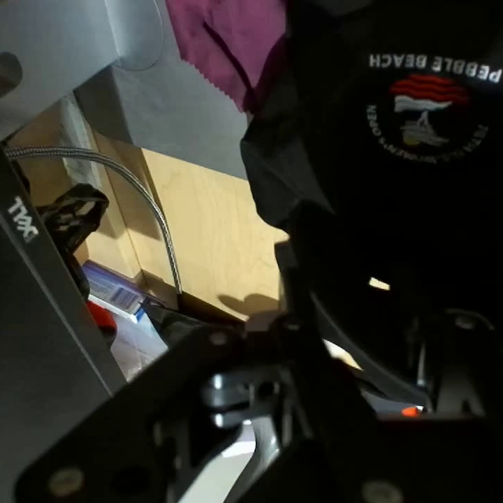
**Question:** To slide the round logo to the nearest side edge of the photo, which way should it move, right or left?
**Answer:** Right.

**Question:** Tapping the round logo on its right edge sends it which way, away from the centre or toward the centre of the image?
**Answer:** Toward the centre.

